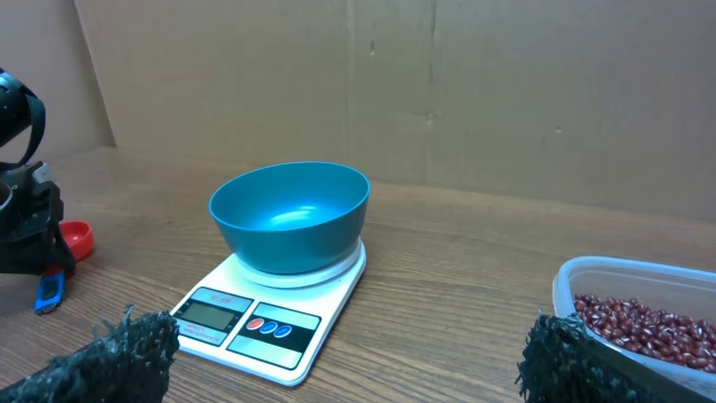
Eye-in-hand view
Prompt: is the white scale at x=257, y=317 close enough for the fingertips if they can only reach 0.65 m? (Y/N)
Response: Y.

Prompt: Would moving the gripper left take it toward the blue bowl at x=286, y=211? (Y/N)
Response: Y.

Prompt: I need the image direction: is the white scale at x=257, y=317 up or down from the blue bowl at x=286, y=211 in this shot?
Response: down

